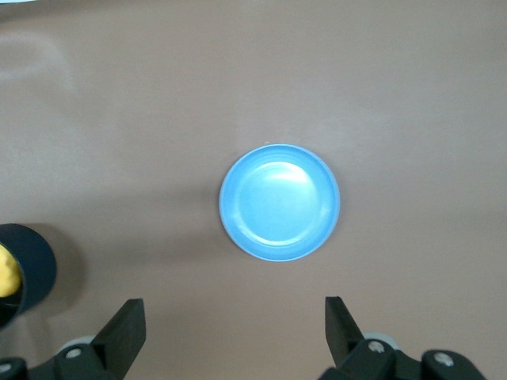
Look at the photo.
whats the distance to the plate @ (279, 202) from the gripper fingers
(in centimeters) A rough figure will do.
37
